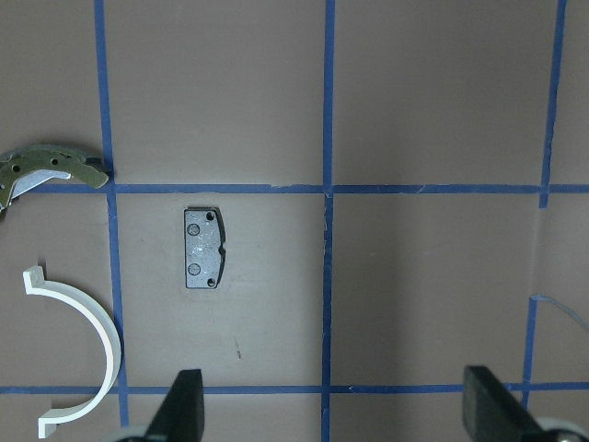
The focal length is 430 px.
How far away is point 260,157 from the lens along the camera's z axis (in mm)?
469

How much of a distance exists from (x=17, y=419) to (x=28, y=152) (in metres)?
0.323

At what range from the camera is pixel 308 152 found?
469 mm

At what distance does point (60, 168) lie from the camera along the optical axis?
45.0 cm

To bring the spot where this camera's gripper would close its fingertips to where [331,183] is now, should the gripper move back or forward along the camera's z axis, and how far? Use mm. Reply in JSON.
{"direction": "forward", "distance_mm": 314}

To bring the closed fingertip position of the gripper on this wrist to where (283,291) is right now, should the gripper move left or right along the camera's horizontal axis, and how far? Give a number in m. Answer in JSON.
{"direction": "left", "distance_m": 0.028}

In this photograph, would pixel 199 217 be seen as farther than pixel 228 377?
No

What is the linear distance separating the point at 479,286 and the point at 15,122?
54.9 centimetres

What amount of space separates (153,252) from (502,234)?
0.398 metres

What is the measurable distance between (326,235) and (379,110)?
0.486 ft

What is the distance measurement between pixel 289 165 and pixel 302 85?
0.086 metres

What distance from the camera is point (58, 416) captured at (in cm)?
49.3

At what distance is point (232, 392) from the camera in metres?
0.511

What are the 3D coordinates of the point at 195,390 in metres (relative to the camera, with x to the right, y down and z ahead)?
(-0.032, 0.053, 0.135)

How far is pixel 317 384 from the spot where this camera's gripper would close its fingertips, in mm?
376

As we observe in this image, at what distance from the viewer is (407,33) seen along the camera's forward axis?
45.1 cm

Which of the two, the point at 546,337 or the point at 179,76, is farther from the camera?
the point at 546,337

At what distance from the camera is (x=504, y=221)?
1.586 ft

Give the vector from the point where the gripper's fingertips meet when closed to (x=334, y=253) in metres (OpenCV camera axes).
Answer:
(0.030, -0.022, 0.326)

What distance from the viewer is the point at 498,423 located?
119mm

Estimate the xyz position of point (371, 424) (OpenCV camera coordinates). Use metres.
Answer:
(0.090, 0.246, 0.519)

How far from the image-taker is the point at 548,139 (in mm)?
470

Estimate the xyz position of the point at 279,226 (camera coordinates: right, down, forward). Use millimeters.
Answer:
(-20, 4, 481)

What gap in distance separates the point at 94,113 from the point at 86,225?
12.3cm
